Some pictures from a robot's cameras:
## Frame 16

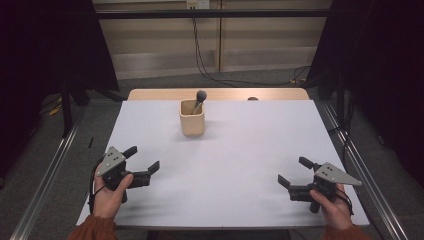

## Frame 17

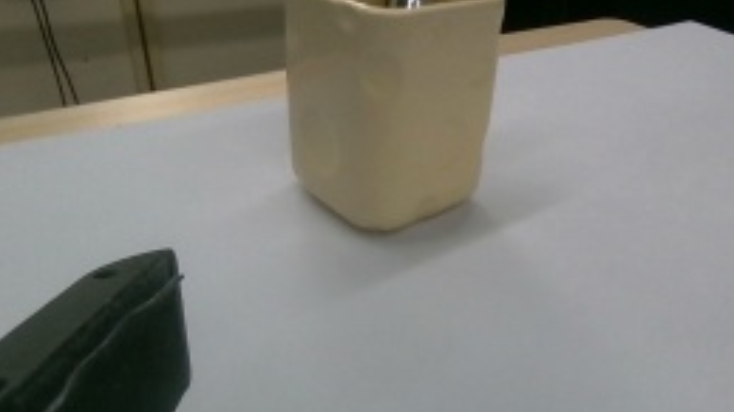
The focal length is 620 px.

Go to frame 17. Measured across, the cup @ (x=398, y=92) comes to 9.5 cm.
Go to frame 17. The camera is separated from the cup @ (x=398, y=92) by 25.5 cm.
